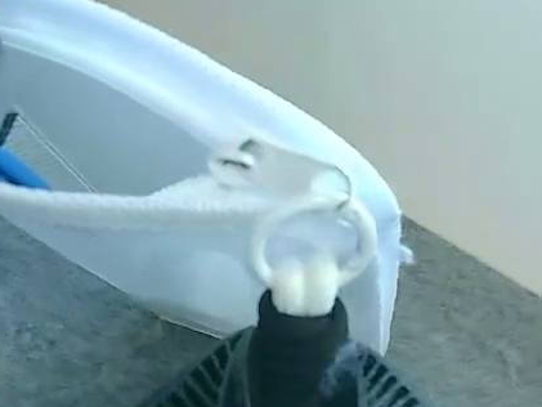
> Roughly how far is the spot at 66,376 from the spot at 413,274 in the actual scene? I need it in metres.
0.243 metres.
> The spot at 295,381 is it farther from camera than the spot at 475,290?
Nope.
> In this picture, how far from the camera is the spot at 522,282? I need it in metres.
0.432 metres.
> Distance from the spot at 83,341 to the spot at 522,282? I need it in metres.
0.319 metres.
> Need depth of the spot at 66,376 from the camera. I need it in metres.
0.267 metres.
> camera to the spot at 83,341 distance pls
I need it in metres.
0.286 metres.
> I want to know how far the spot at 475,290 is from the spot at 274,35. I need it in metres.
0.280 metres.
